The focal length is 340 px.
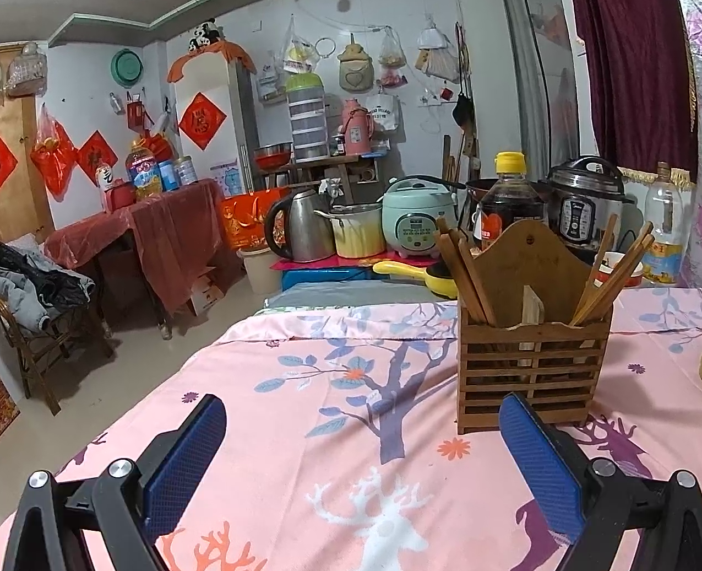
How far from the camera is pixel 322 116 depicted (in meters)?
1.98

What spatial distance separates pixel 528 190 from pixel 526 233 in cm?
6.3

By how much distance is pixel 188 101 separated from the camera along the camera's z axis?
2.06 meters

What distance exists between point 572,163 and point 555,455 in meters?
1.04

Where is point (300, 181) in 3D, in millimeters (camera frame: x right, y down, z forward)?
(-334, -685, 2136)

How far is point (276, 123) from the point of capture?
2.36 meters

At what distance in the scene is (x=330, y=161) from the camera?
2030mm

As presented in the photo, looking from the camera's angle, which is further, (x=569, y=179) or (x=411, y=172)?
(x=411, y=172)

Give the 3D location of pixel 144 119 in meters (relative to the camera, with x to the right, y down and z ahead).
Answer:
(-1.804, -1.457, 2.294)

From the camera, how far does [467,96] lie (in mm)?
1956

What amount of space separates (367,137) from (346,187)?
0.36m

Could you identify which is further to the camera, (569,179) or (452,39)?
(452,39)

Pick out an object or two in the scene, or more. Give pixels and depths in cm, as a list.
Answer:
- slatted wooden utensil holder (532,367): 26.7 cm
- pink deer-print tablecloth (362,455): 28.8 cm

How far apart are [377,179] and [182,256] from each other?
51.31 inches

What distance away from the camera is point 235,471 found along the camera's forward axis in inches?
10.88

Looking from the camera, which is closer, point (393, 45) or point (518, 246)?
point (518, 246)

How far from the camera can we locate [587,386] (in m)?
0.26

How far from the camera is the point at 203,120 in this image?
210.9 centimetres
